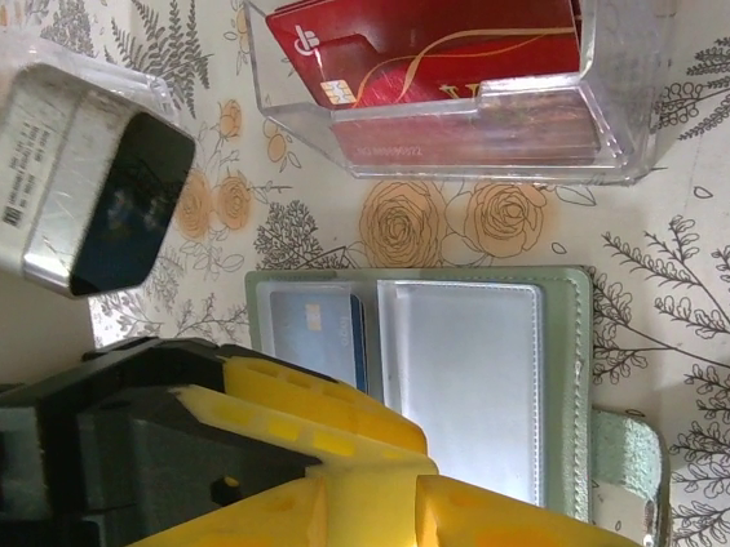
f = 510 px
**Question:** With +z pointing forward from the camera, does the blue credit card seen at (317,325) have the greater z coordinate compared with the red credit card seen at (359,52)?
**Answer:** yes

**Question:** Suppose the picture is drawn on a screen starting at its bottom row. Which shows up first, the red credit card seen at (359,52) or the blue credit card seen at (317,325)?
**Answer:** the blue credit card

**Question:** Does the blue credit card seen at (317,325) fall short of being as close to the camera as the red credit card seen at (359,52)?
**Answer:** yes

